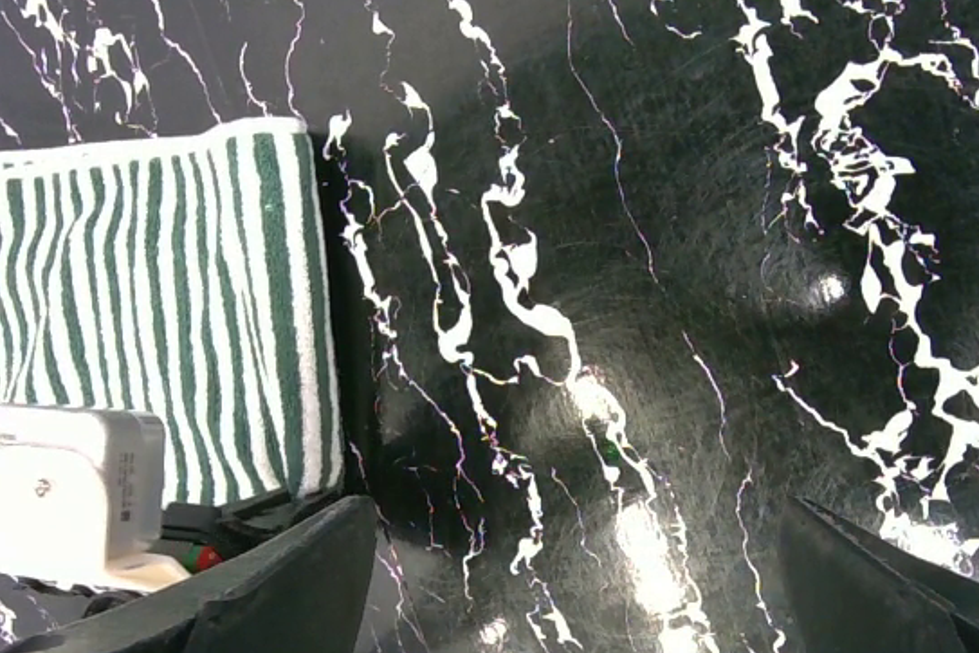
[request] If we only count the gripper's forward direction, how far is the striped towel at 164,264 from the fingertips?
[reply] 21.9 centimeters
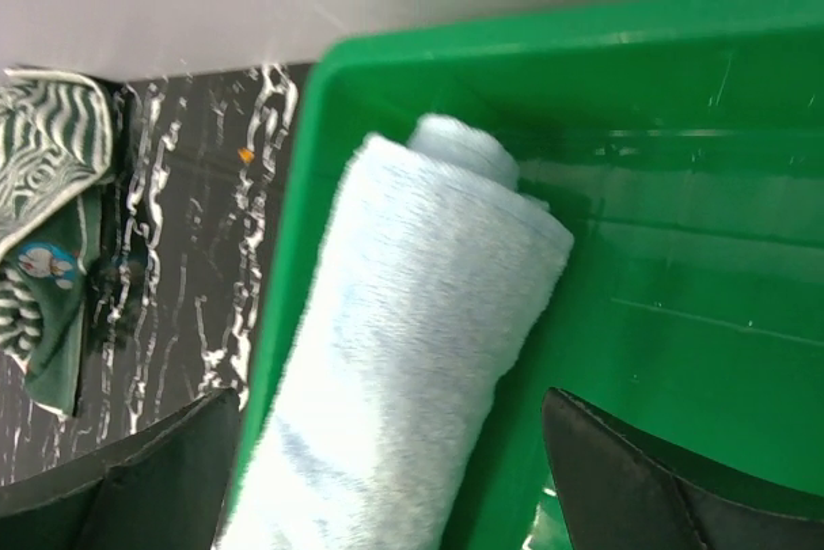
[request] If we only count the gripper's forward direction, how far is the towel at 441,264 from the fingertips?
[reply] 3.5 centimeters
